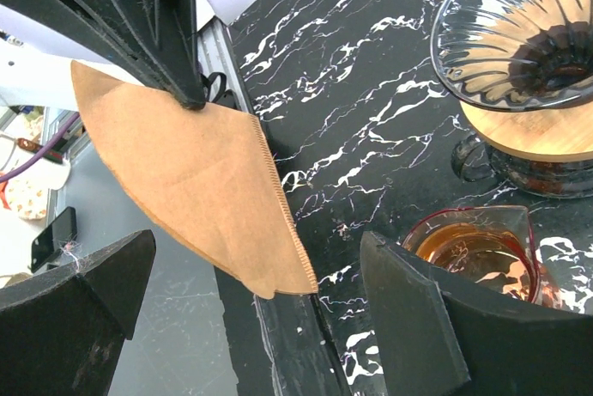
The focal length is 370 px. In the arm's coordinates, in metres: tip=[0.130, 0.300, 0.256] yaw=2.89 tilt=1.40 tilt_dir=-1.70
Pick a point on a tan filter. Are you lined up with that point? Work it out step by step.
Tan filter: at (188, 160)
Where the gripper would land if lowered vertically: (306, 263)
Error right in the image ≈ -0.025 m
Error up in the image ≈ 0.039 m
Image right, in the arm's axes = (cos(yaw), sin(yaw)) = (cos(2.89), sin(2.89)) = (-0.969, 0.249)
Image up, in the arm's axes = (-sin(yaw), cos(yaw)) = (-0.249, -0.969)
Move = error right · image right + error up · image up = -0.025 · (-0.969, 0.249) + 0.039 · (-0.249, -0.969) = (0.015, -0.044) m
Target = tip + move = (0.130, 0.300) + (0.015, -0.044) = (0.145, 0.256) m
Distance to move = √(0.015² + (-0.044)²) = 0.046 m
Lined up (within 0.02 m)? 0.046 ≥ 0.02, so no
